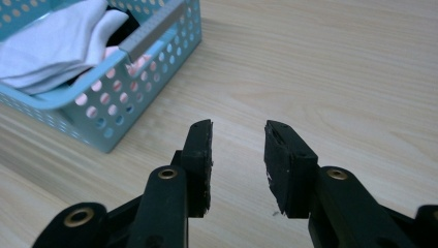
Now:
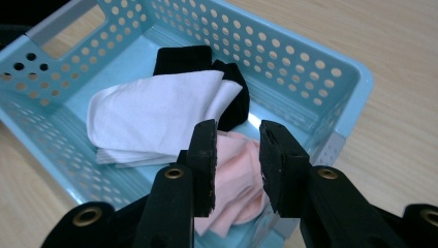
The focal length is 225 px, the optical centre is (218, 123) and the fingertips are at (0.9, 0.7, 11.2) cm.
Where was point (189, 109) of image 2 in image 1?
[76, 26]
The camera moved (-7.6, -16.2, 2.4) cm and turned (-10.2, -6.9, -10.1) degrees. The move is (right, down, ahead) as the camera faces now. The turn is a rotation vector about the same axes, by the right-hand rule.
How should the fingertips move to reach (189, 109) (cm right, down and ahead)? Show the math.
Match in image 1: (76, 26)
Lens distortion: small
Corrected for the turn = (76, 26) rotated by (10.2, 6.9, 10.1) degrees = (122, -41)
Shift in y = -41 - 109 = -150 px
Pixels from centre = -41 - 123 = -164 px
Depth = (focal length · move down - pixels from centre · move ahead) / shift = (225 · (-16.2) - (-164) · 2.4) / (-150) = (-3645 - (-393.6)) / (-150) = -3251.4 / (-150) = 21.7 cm
Right of the camera = (x - centre x) · depth / focal length = (189 - 218) · 21.7 / 225 = -2.8 cm
Down from the camera = (y - centre y) · depth / focal length = (109 - 123) · 21.7 / 225 = -1.4 cm
From the fingertips = (right, down, depth) - fingertips = (-2.8, -1.4, 21.7) - (0.9, 0.7, 11.2) = (-3.7, -2.1, 10.5) cm
Is that point where the fingertips would close? no
